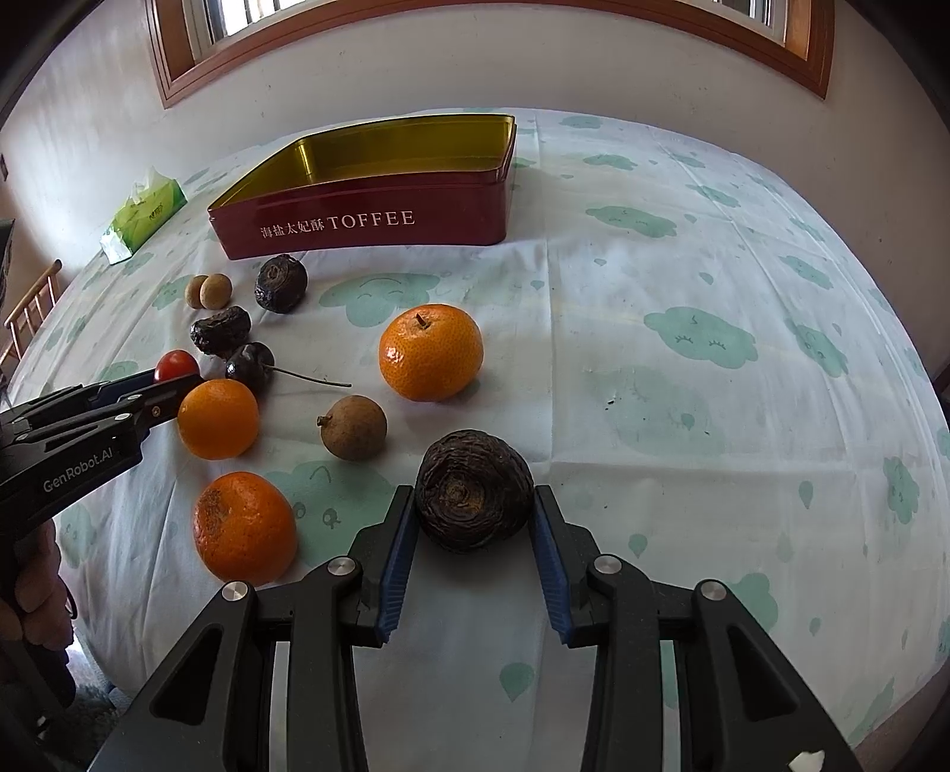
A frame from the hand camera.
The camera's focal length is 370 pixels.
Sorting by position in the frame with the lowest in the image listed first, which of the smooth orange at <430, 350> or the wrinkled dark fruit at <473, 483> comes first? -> the wrinkled dark fruit
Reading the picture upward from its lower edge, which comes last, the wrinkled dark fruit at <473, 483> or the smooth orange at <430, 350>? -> the smooth orange
